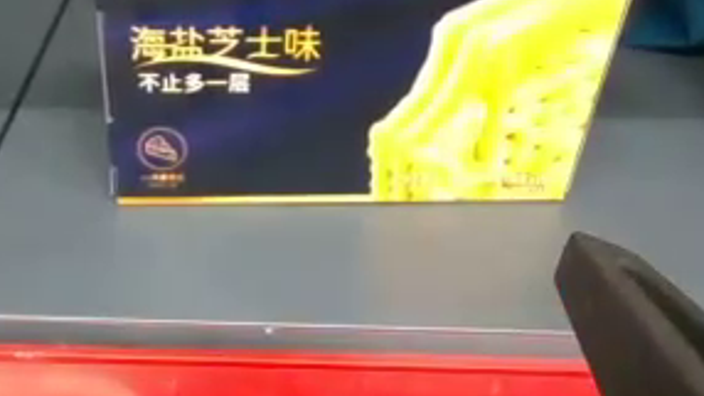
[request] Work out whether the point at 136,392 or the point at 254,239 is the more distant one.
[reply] point at 254,239
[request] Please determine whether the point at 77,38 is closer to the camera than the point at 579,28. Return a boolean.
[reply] false
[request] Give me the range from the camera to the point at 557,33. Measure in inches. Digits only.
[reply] 10.7
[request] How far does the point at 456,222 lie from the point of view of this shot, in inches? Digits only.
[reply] 11.4
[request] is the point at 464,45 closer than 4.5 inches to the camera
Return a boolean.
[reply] false
